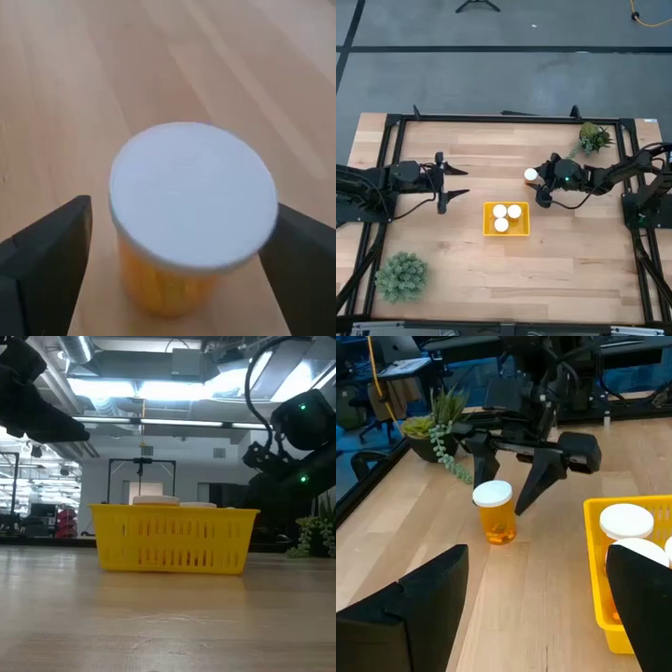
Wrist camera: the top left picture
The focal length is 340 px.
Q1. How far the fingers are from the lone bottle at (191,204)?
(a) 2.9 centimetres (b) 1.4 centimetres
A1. a

